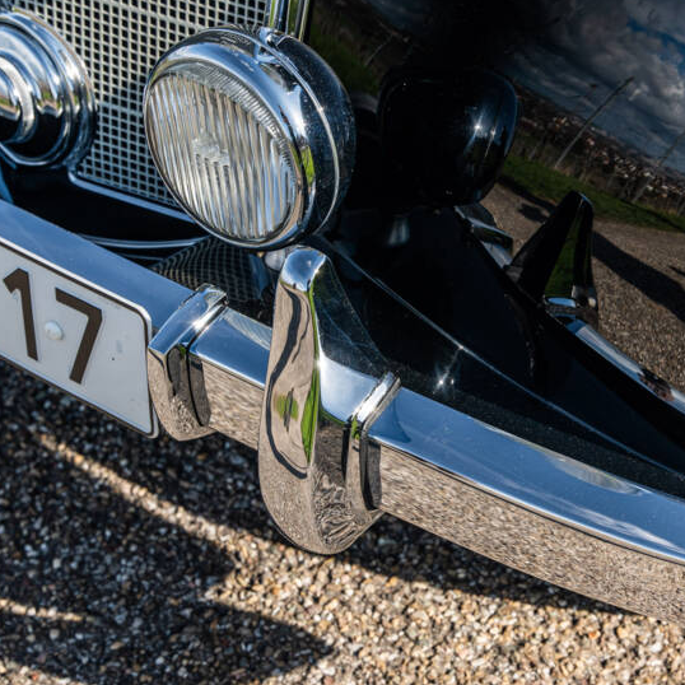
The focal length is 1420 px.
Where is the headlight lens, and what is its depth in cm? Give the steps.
Position in the image: (251, 134)
Opposite edges: (182, 45), (317, 228)
Apparent size = sqrt((317 - 182)^2 + (228 - 45)^2) = 227 px
Real size: about 15.5 cm
Distance from the camera = focal length * real size / apparent size = 1420 * 15.5 / 227 = 97.0 cm
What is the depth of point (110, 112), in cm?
114.6
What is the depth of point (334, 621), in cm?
128.5
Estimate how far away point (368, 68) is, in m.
1.022
